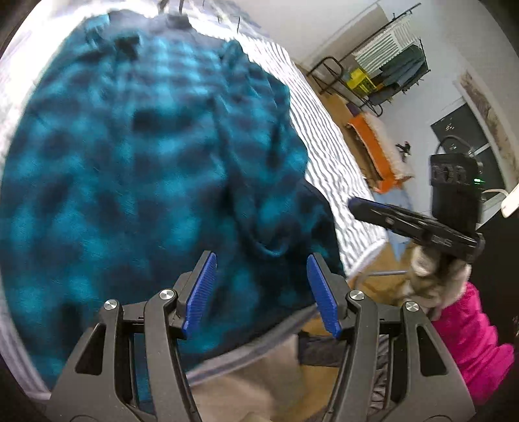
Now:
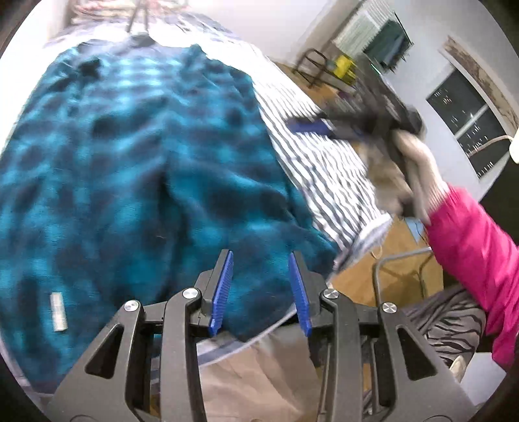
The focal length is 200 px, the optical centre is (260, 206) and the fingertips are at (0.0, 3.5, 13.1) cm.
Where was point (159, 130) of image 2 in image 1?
[210, 138]
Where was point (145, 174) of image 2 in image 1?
[202, 188]
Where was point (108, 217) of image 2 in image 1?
[161, 234]
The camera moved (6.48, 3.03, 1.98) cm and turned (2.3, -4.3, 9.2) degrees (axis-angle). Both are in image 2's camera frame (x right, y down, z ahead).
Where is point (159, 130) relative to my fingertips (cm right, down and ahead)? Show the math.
Match in image 1: (210, 138)
Lens distortion: too large to triangulate
Estimated depth ≈ 20.6 cm
Right of the camera ≈ -12.2 cm
Down from the camera ≈ -9.1 cm
Offset = (right, down, depth) - fingertips = (-12.2, -9.1, 20.6) - (0.0, 3.5, 13.1) = (-12.2, -12.6, 7.5) cm
Between the fingers? no
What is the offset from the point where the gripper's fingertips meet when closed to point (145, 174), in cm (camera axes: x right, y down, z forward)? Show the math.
Match in image 1: (202, 188)
Lens distortion: too large to triangulate
Estimated depth ≈ 16.8 cm
Right of the camera ≈ -11.1 cm
Down from the camera ≈ -3.0 cm
Offset = (right, down, depth) - fingertips = (-11.1, -3.0, 16.8) - (0.0, 3.5, 13.1) = (-11.1, -6.5, 3.7) cm
Between the fingers? no
